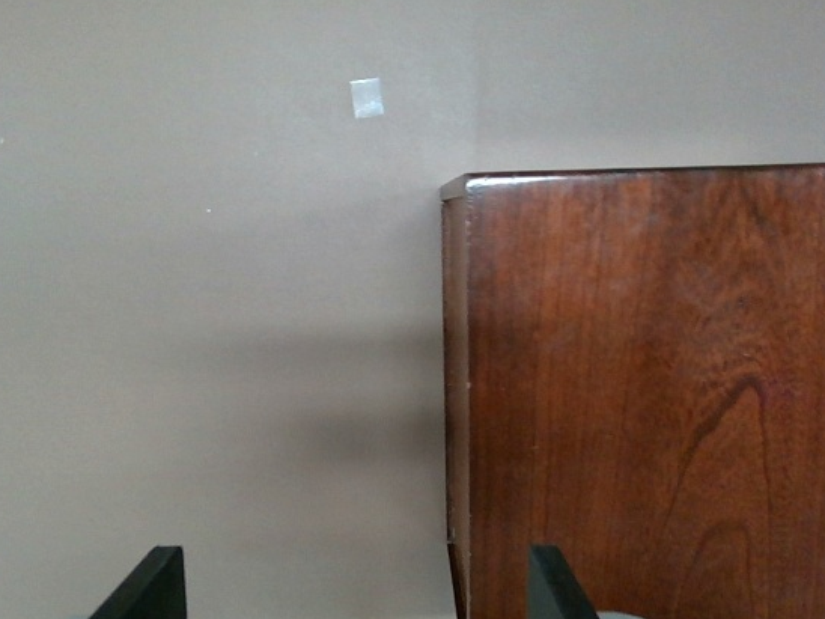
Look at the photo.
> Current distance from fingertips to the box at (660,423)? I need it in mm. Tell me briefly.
Approximately 227mm.
